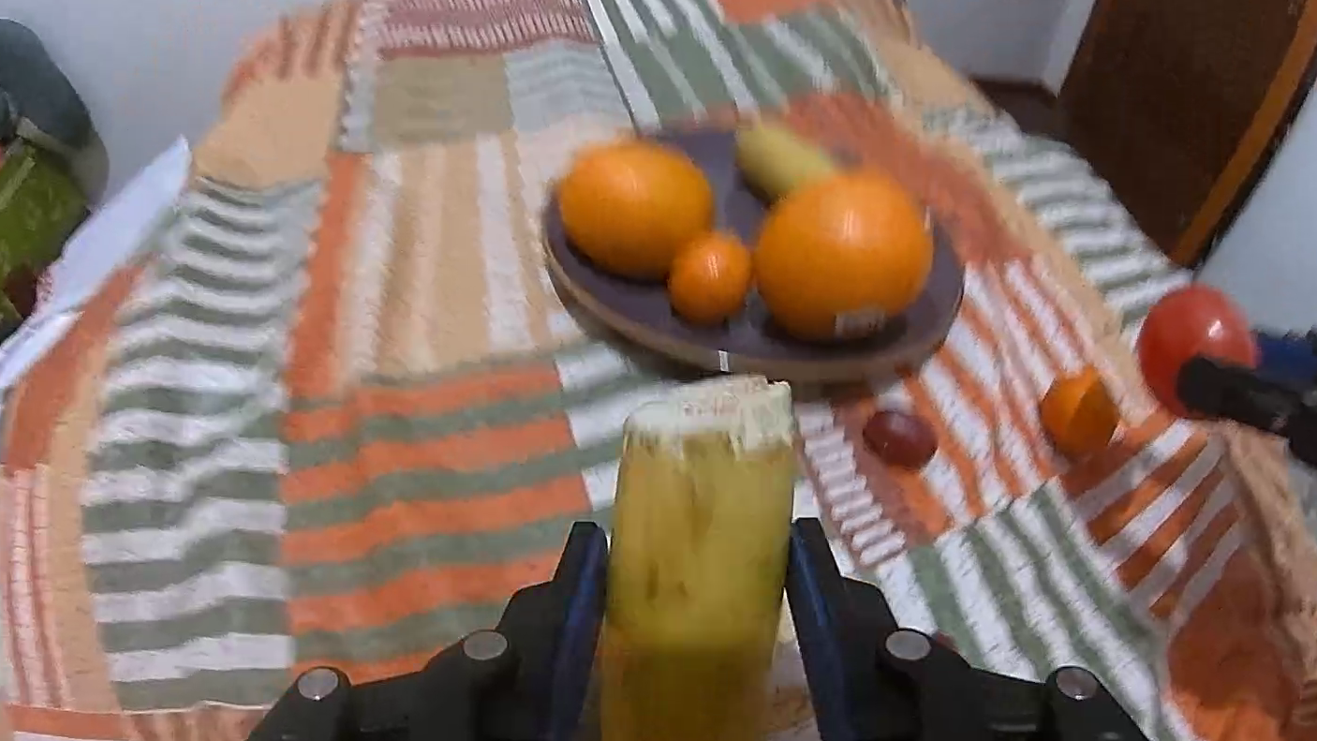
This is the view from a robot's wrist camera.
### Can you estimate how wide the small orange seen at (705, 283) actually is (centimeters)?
2.9 cm

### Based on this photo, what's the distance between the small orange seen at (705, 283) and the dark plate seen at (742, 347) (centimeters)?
2.6 cm

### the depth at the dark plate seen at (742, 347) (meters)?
0.202 m

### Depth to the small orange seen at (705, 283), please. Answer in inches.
8.0 in

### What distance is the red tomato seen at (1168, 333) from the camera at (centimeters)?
13.8 cm

